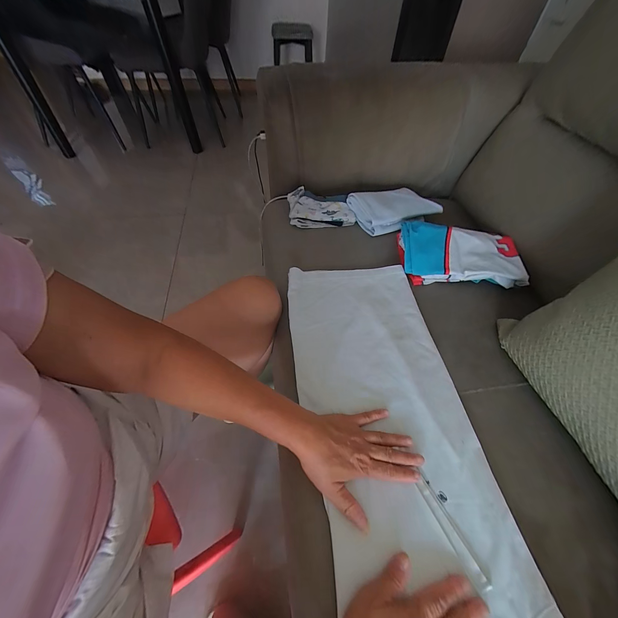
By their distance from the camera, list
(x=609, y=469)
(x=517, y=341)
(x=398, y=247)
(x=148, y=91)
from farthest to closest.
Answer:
(x=148, y=91) → (x=398, y=247) → (x=517, y=341) → (x=609, y=469)

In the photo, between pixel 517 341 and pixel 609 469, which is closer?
pixel 609 469

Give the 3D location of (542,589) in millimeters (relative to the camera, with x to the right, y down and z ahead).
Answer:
(249, 300, 289)

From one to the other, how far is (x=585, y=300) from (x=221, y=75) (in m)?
2.44

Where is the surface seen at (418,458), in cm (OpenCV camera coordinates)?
(14.6, 20.0, 36.1)

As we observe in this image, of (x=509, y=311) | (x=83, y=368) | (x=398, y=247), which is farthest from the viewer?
(x=398, y=247)

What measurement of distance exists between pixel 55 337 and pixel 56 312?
21 mm

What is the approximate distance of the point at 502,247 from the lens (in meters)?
0.59

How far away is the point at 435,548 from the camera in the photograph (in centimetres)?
31.2

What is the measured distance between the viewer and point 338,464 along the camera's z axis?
0.33 m

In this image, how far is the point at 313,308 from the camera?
1.672 feet

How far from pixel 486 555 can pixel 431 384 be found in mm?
203

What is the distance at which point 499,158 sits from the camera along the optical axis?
2.130 ft

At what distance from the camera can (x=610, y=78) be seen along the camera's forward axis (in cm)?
45.7

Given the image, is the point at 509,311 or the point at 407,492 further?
the point at 509,311

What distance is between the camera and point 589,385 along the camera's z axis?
0.35 m

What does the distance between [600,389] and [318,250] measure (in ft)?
1.83

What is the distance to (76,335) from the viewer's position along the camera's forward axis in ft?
0.76

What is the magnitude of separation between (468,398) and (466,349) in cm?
10.0

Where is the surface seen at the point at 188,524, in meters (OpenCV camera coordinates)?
(-0.269, 0.481, 0.604)

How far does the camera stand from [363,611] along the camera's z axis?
0.26 m

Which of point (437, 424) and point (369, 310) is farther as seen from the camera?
point (369, 310)

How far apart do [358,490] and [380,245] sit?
0.52 metres
